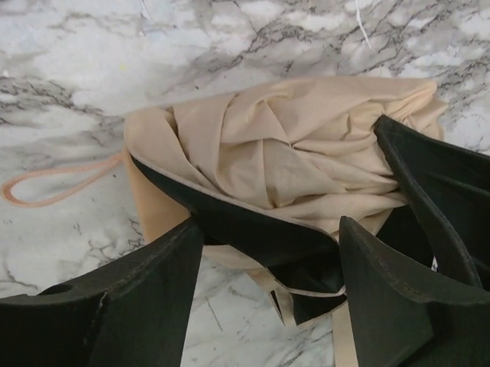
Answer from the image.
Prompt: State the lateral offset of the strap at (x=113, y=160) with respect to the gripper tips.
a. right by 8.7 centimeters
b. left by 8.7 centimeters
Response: b

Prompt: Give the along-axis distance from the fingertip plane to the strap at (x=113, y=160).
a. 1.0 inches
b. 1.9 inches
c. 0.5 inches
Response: b

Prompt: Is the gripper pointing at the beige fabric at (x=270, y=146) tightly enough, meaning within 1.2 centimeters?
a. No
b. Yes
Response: a

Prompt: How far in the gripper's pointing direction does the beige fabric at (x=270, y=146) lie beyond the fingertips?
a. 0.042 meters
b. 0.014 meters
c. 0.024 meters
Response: c

